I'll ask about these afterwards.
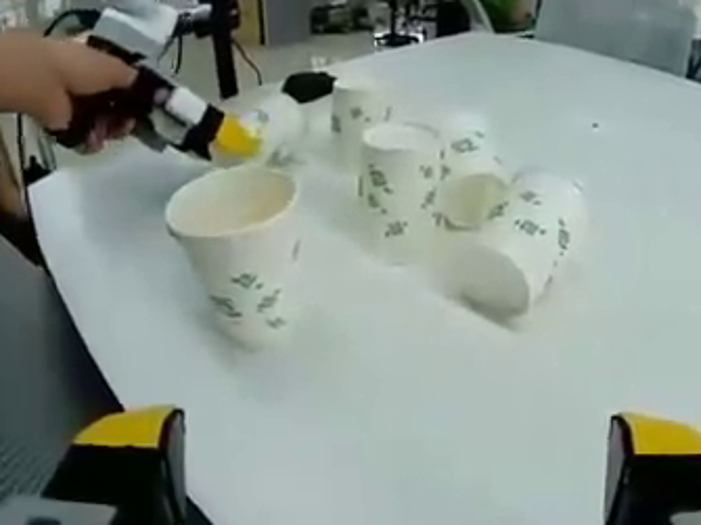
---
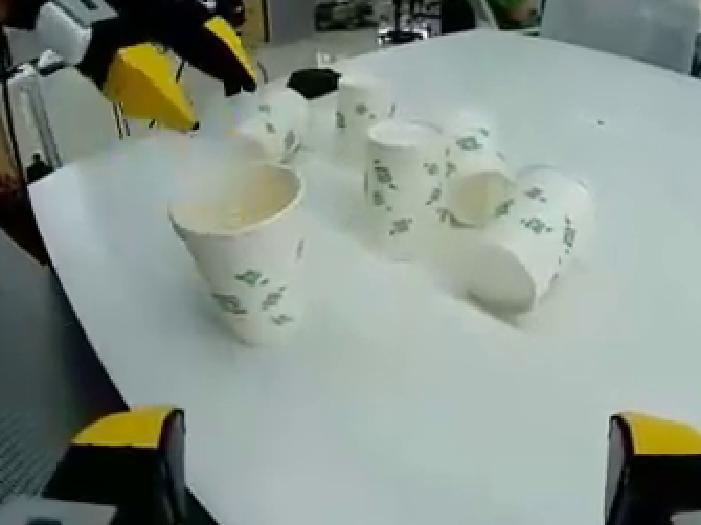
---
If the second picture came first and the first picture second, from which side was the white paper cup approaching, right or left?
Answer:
left
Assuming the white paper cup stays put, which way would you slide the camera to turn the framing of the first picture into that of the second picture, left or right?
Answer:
right
